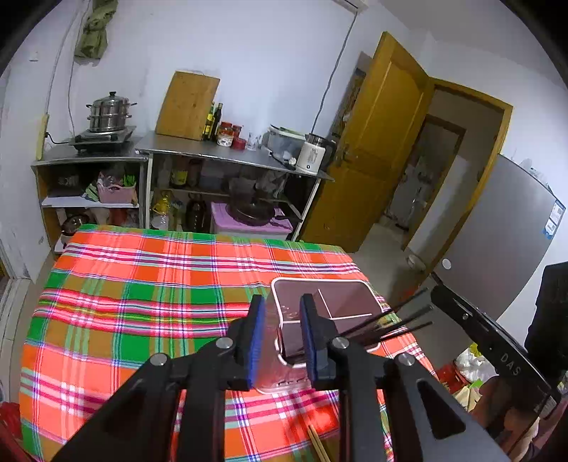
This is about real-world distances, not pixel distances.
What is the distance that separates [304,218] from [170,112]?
1160 mm

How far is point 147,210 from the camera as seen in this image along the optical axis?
3.349 ft

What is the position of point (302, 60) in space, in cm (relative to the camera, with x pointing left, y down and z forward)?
(-15.6, -131.5, 115.3)

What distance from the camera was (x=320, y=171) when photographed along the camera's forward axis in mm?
1351

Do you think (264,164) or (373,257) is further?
(373,257)

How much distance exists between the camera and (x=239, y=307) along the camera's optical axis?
1.147 feet

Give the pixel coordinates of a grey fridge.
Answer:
(497, 249)

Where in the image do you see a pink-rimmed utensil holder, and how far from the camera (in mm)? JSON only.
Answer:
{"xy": [341, 299], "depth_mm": 298}

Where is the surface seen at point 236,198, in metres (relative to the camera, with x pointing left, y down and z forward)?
(0.293, -0.304, 1.429)

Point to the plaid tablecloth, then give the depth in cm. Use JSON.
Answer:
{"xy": [142, 284], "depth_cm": 31.8}

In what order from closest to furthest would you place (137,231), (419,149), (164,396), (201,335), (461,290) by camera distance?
(164,396) < (201,335) < (137,231) < (461,290) < (419,149)

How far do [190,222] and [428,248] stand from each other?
2833mm

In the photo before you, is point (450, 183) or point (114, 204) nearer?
point (114, 204)

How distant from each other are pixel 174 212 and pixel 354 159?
135.0 centimetres

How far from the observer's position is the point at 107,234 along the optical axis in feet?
1.228

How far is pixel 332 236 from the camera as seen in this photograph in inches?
73.68

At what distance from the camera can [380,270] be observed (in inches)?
82.38

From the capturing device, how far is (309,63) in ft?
3.872

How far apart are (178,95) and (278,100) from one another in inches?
27.22

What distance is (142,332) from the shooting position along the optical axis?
0.813 feet

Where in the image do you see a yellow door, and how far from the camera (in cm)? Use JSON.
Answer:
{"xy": [373, 160], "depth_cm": 151.5}
